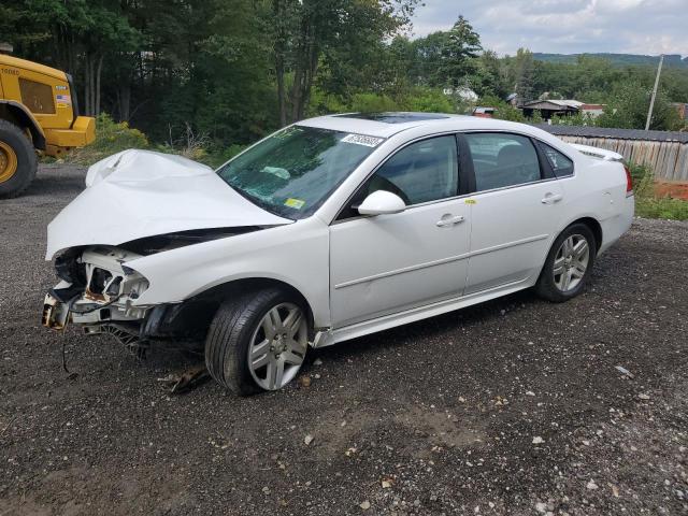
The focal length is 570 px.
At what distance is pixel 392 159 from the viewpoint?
3.73 m

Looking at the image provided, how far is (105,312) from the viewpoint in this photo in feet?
9.93

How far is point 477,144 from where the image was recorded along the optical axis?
4.22 m

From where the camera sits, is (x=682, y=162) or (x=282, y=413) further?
(x=682, y=162)

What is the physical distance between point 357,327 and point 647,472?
5.85ft

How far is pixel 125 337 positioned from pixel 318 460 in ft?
4.20

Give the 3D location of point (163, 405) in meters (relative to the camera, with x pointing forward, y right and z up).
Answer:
(3.25, -1.03, -0.85)

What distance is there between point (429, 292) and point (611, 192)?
217 centimetres

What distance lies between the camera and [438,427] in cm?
313

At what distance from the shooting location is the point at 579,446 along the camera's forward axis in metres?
2.99

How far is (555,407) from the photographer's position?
11.0ft

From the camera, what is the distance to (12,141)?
836 centimetres

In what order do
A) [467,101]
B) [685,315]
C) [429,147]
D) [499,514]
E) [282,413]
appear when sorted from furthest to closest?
[467,101] > [685,315] > [429,147] > [282,413] > [499,514]

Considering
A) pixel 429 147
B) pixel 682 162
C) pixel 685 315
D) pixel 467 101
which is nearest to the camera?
pixel 429 147

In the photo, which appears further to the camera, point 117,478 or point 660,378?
point 660,378

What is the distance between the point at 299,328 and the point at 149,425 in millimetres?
995

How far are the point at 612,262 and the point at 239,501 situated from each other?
509 cm

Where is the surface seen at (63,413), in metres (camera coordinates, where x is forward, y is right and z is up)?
(3.16, -1.56, -0.86)

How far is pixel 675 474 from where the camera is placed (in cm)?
279

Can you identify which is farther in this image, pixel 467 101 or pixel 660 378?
pixel 467 101

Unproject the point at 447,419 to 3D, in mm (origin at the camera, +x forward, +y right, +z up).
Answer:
(3199, 585, -912)

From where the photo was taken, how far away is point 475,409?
3.31 m

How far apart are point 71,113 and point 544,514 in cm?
953
